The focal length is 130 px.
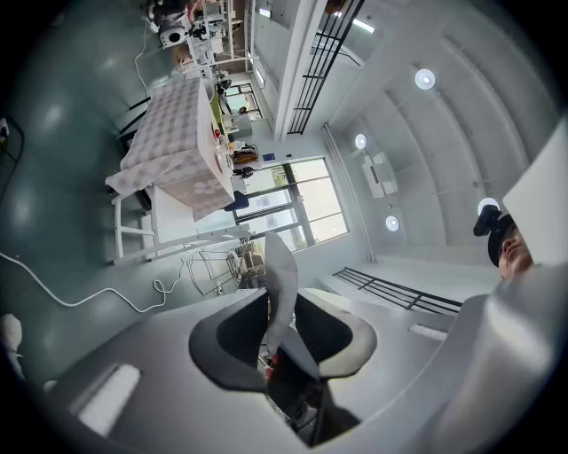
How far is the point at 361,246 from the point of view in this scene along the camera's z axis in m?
4.944

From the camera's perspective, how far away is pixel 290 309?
0.298 feet

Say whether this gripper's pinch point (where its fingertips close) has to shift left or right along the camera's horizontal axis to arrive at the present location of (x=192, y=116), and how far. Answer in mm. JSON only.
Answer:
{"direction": "left", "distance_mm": 424}

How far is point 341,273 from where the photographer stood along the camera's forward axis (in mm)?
4602

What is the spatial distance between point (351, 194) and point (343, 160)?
4.535ft

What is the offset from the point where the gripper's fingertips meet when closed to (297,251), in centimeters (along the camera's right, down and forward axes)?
(48.3, 88.8, 447.4)

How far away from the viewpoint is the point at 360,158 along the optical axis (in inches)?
169.12

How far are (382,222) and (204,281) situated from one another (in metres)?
5.357

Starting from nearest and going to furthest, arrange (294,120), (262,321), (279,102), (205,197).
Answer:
(262,321) → (205,197) → (279,102) → (294,120)

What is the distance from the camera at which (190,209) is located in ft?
2.833

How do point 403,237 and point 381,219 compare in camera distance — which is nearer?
point 403,237

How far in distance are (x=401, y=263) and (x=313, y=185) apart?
4.288 meters

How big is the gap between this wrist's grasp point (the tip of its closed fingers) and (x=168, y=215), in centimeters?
78.5

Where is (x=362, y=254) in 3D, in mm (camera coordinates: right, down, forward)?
(3203, 1211, 4932)

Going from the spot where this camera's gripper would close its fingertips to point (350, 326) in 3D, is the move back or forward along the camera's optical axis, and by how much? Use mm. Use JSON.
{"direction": "back", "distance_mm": 57}

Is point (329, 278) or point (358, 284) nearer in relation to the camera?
point (358, 284)

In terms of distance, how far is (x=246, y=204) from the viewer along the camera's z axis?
7.041 ft

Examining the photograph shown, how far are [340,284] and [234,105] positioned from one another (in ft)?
23.945

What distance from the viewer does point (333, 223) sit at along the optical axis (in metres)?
5.098

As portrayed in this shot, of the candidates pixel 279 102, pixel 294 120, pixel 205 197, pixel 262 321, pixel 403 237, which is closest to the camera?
pixel 262 321

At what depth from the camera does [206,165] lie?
1.755ft

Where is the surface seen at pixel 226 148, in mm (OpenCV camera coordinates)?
(-389, -521, 810)

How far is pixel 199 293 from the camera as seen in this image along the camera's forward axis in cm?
126.3

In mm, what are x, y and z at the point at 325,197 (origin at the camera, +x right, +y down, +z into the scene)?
(1653, -1077, 5141)

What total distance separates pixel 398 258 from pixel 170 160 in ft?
18.758

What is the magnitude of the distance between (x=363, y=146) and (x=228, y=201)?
15.380 ft
